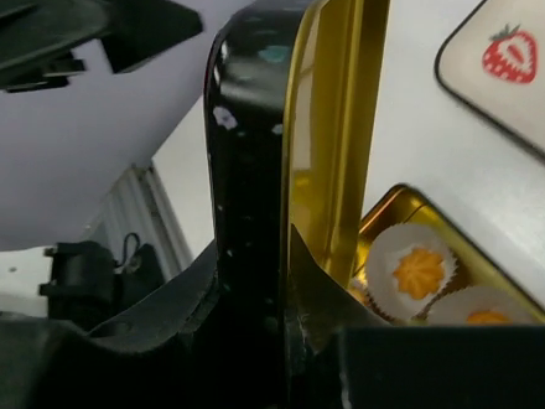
**When passing the printed strawberry at (510, 56) over to the lid at (295, 61), does the object travel leftward in the photo?
[A] yes [B] no**
[A]

**Which way would you flick the printed strawberry at (510, 56), right or left from the camera's view, to widen its gap to the lid at (295, 61)?
[A] left [B] right**
[B]

